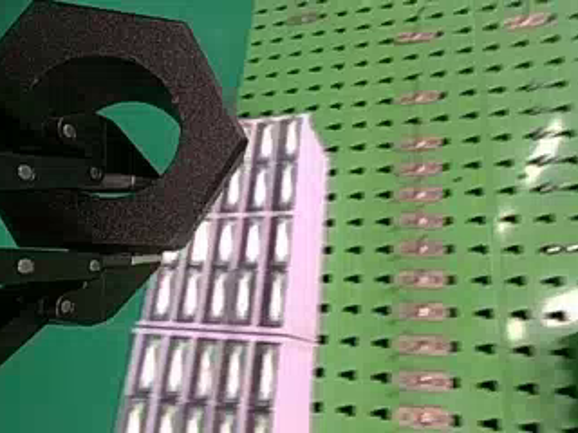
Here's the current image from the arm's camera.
1. Which is the closer of the two, point [349, 228] or point [286, 192]? Reply in plain English.
The closer one is point [286, 192].
2. camera to point [569, 166] distance pls
Reply in plain English.
About 23.1 inches from the camera.
3. what depth is point [363, 350] at
Reply in plain English.
Somewhere near 23.3 inches.
4. how far away is point [360, 278] from the camera in this shot
Reply in plain English.
About 25.2 inches from the camera.
5. What's the distance to point [419, 381] from the camera position? Reply in plain English.
I'd say 21.7 inches.
6. Is point [326, 49] more than 80 inches from where the picture was taken? True or false?
False.
